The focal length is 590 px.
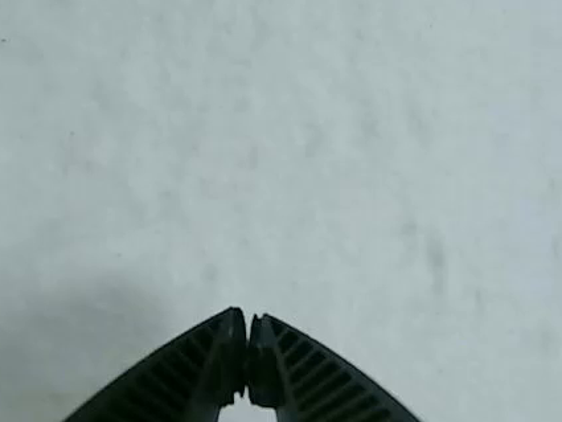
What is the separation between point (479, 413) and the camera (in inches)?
7.32

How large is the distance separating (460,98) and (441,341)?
85mm

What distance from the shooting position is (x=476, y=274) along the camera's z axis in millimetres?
198

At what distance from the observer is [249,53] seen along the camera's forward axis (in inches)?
7.57

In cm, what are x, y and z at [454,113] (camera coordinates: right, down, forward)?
(6.0, -3.4, 20.9)

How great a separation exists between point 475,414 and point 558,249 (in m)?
0.067

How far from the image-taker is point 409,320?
0.613 feet

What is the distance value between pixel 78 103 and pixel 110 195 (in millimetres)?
28

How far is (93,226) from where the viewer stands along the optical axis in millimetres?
165

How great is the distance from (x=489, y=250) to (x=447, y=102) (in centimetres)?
5.3

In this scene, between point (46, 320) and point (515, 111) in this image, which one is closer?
point (46, 320)

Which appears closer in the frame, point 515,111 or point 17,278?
point 17,278

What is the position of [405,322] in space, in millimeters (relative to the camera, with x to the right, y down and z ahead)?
(39, 35, 186)

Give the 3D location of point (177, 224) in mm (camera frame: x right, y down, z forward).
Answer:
(-30, 4, 172)

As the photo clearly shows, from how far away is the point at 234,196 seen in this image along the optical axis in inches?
7.07

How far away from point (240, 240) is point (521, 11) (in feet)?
0.465

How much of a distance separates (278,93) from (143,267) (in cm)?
7.0

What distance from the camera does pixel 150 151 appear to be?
0.575ft

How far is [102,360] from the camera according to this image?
0.516 ft

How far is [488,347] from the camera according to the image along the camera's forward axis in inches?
7.58
